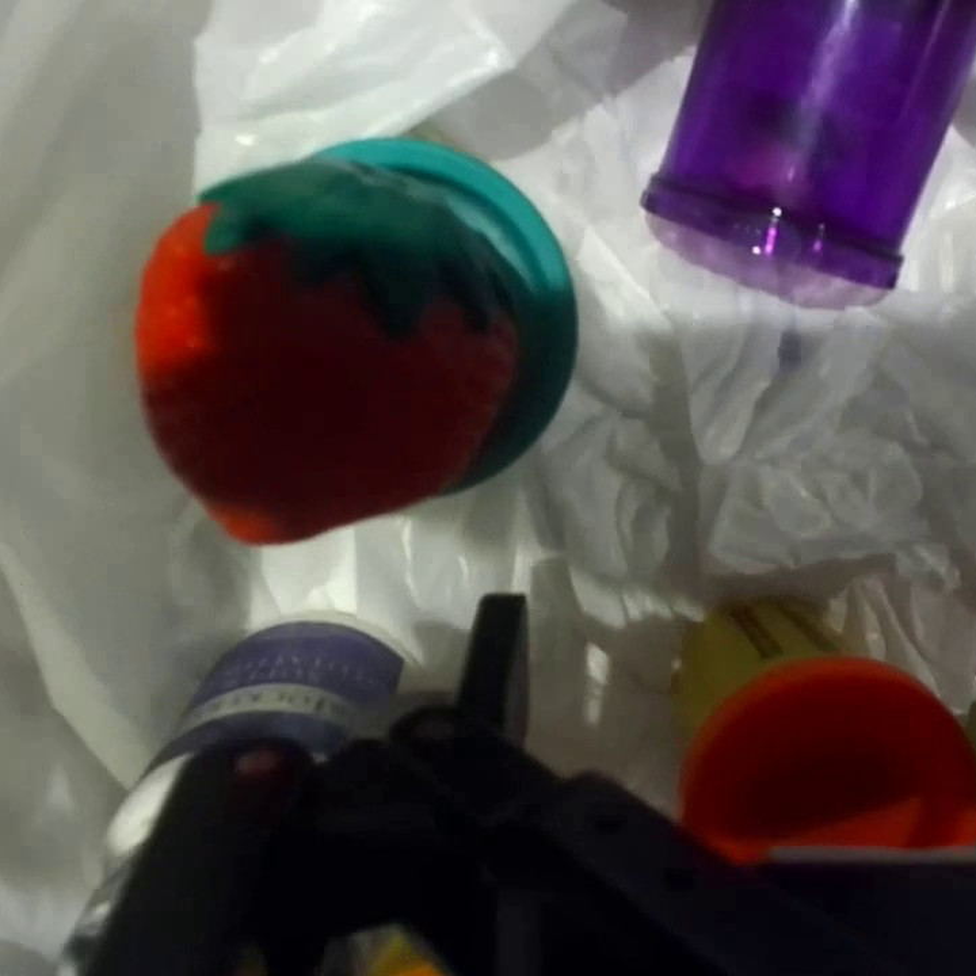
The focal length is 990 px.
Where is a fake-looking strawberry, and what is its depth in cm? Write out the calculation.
Pixel: (326, 330)
Edges: (141, 390), (509, 298)
Size in the image = sqrt((509 - 141)^2 + (390 - 298)^2) = 379 px
True size: about 4.2 cm
Distance = focal length * true size / size in the image = 990 * 4.2 / 379 = 11.0 cm
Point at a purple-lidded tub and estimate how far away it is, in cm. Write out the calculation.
Pixel: (826, 76)
Edges: (691, 73), (932, 164)
Size in the image = sqrt((932 - 691)^2 + (164 - 73)^2) = 258 px
True size: about 4.2 cm
Distance = focal length * true size / size in the image = 990 * 4.2 / 258 = 16.1 cm
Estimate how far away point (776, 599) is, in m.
0.20
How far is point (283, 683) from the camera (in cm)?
17.1
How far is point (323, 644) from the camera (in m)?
0.19
